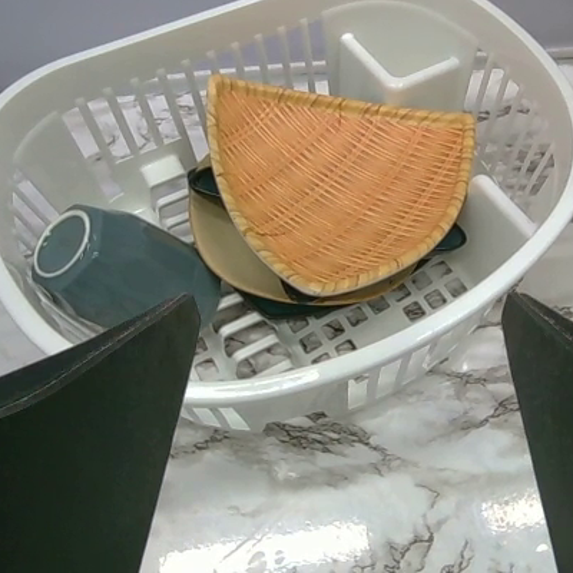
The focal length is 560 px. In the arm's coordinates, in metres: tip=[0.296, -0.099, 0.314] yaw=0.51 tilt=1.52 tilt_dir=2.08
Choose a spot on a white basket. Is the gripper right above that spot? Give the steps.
White basket: at (60, 139)
Spot straight below the gripper: (356, 522)
Error right in the image: about -0.234 m
Error up in the image: about 0.250 m
Image right, in the arm's axes = (cos(yaw), sin(yaw)) = (cos(0.51), sin(0.51)) = (0.873, 0.488)
Image up, in the arm's axes = (-sin(yaw), cos(yaw)) = (-0.488, 0.873)
Move = error right * image right + error up * image up = -0.234 * (0.873, 0.488) + 0.250 * (-0.488, 0.873) = (-0.326, 0.104) m
Target = tip + move = (0.296, -0.099) + (-0.326, 0.104) = (-0.030, 0.005) m
Length of the move = sqrt((-0.326)^2 + 0.104^2) = 0.342 m
Lined up (within 0.02 m)? 0.342 >= 0.02, so no
